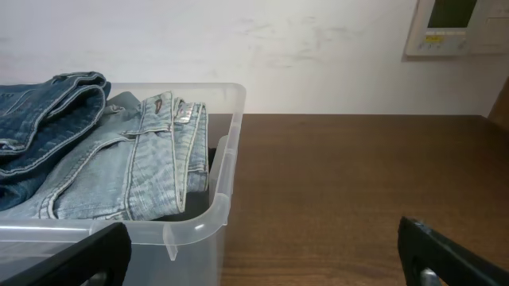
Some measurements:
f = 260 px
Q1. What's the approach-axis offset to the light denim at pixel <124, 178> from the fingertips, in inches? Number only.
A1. 4.3

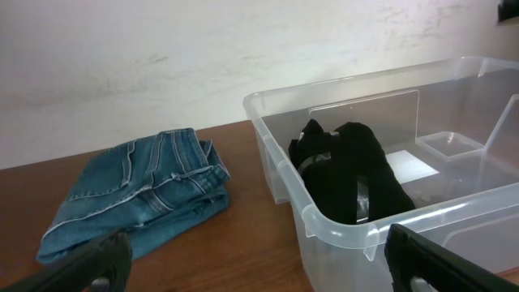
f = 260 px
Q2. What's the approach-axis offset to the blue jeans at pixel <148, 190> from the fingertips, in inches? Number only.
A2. 7.3

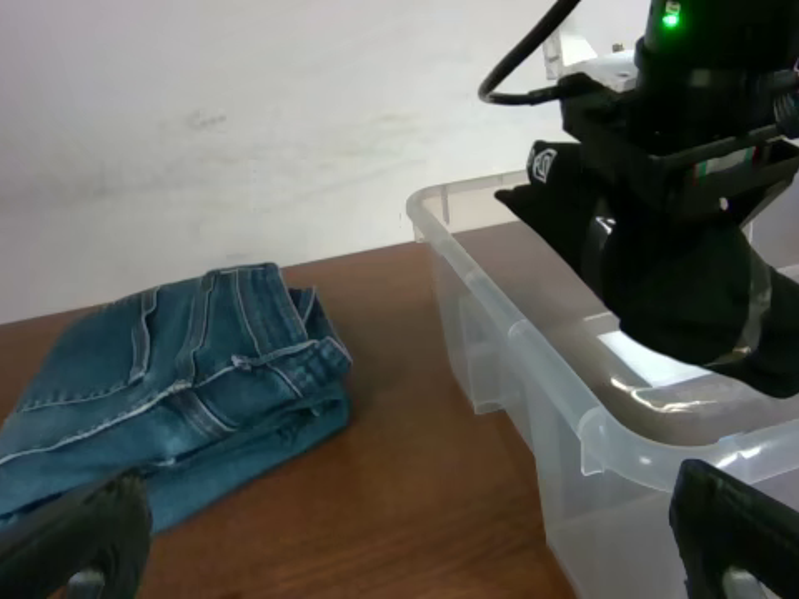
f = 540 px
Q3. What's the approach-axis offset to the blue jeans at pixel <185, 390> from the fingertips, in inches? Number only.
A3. 7.3

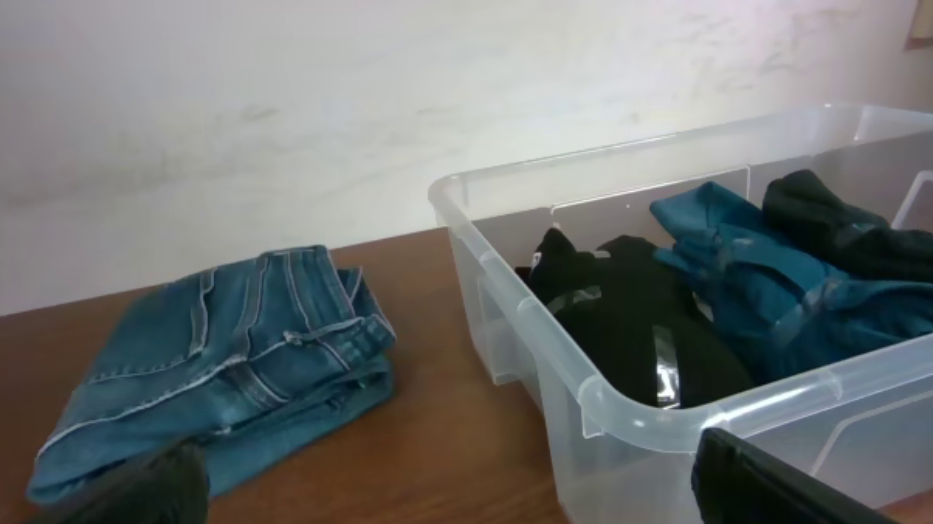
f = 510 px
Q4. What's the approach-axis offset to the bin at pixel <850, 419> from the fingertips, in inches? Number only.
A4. 3.3

